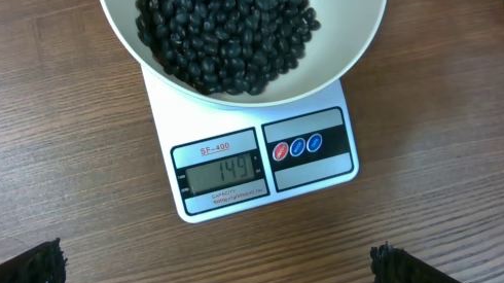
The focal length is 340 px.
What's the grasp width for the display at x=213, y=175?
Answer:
0.021 m.
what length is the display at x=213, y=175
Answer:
0.052 m.
